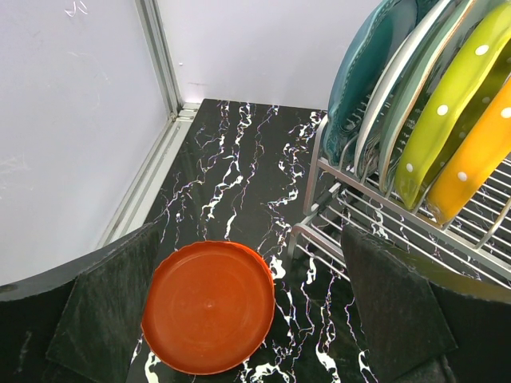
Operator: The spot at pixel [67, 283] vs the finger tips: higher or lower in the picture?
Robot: In the picture, the spot at pixel [67, 283] appears lower than the finger tips.
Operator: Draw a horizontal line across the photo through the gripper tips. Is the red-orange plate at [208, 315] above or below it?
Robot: In the photo, the red-orange plate at [208, 315] is below the gripper tips.
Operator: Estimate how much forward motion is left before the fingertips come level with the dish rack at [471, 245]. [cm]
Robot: Still 6.0 centimetres.
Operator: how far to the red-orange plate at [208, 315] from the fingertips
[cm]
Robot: That's about 30.7 centimetres.
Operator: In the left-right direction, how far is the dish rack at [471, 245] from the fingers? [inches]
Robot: Looks like 7.5 inches to the right.
